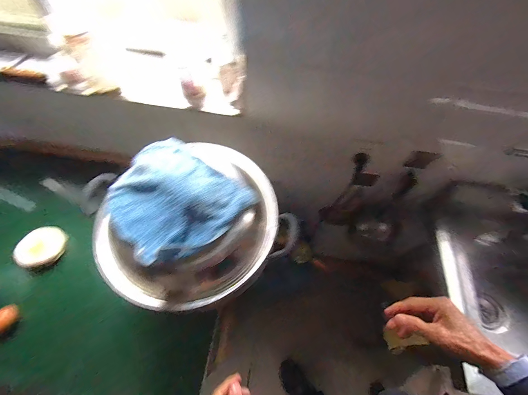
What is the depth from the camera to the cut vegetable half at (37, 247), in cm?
72.2
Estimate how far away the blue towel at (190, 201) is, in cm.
42.6
